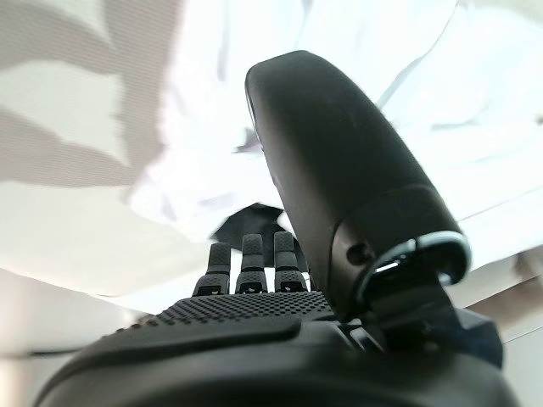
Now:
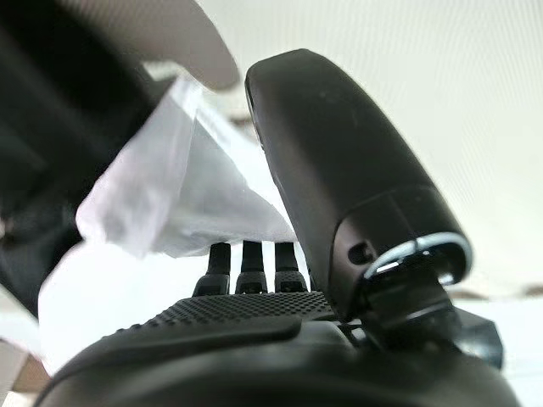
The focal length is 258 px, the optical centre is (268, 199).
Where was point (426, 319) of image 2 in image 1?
on the gripper
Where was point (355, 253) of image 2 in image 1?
on the gripper
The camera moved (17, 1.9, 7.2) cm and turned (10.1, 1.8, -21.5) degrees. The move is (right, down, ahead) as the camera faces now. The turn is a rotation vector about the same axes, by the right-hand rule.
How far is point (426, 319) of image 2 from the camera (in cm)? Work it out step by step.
Match in image 1: it moves with the camera, so can't triangulate
Depth ~ 4.5 cm
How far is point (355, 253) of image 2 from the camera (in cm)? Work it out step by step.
Match in image 1: it moves with the camera, so can't triangulate
Depth ~ 4.9 cm
